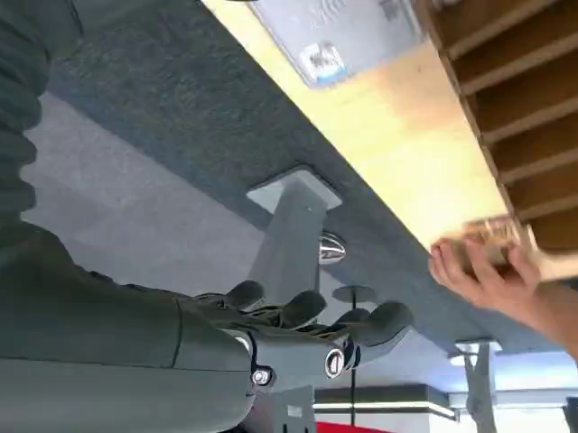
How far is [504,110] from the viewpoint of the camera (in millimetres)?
200

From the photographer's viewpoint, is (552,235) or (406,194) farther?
(406,194)

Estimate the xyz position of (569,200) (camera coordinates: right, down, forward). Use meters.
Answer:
(0.152, -0.009, 0.208)

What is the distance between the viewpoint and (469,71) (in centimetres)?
19.1

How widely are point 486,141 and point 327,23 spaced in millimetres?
118

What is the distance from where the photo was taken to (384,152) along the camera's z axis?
371mm

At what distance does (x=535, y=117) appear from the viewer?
189mm

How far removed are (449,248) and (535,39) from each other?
336 millimetres

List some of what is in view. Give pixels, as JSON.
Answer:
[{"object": "card", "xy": [490, 233]}]

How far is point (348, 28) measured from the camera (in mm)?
239

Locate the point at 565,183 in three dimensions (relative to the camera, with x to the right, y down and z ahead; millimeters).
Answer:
(152, -18, 211)

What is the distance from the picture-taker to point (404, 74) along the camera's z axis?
0.963 feet

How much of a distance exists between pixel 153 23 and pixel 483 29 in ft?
3.789

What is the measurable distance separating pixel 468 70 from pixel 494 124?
1.23 inches

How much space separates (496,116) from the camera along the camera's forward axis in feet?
0.658

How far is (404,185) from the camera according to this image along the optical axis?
16.14 inches

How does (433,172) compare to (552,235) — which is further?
(433,172)
